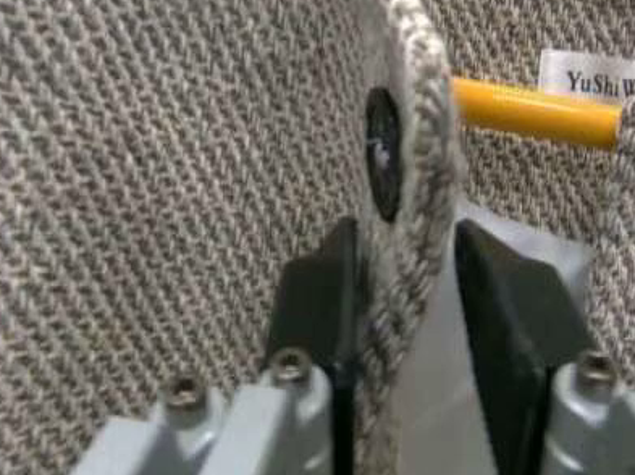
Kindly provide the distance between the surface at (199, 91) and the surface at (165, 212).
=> It's about 3 centimeters.
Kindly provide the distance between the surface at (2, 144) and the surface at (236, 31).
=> It's about 8 centimeters.
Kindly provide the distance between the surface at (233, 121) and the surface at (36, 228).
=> It's about 7 centimeters.
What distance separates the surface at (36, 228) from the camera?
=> Estimated at 17 centimeters.
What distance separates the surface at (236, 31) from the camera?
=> 18 centimeters or so.
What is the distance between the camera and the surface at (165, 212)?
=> 18 centimeters.
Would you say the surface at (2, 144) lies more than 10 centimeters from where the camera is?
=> Yes
